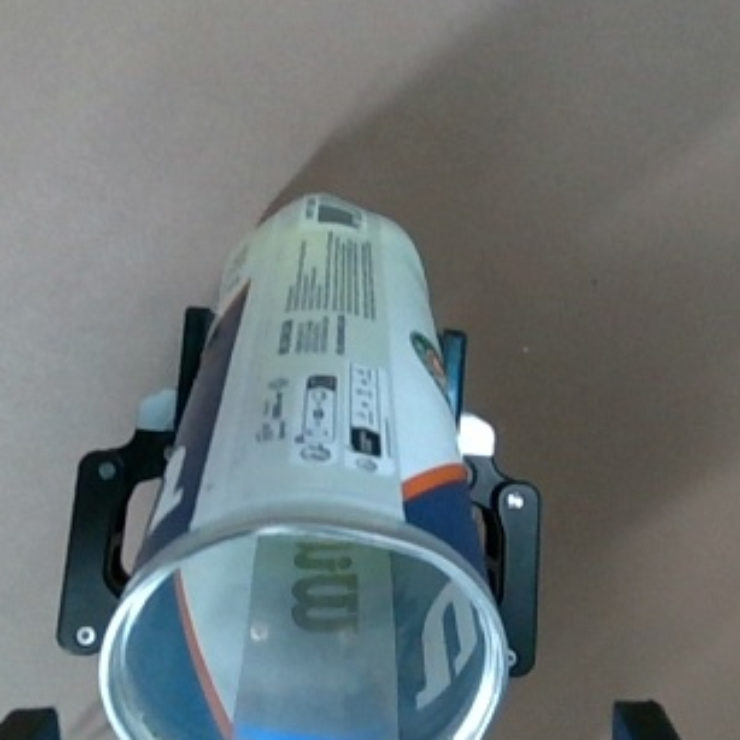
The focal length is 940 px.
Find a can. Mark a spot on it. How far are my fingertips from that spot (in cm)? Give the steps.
Where the fingertips would meet: at (340, 719), depth ≈ 16.4 cm
Can: at (355, 695), depth ≈ 19.8 cm
Ahead = object depth − fingertip depth = 19.8 − 16.4 = 3.4 cm
Right of the fingertips ≈ 0.1 cm
Down from the fingertips ≈ 0.7 cm
Straight-line distance = √(ahead² + right² + down²) = √(3.4² + 0.1² + 0.7²) = 3.5 cm
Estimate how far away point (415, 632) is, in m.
0.200
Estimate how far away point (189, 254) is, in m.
0.351
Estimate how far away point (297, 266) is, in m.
0.246
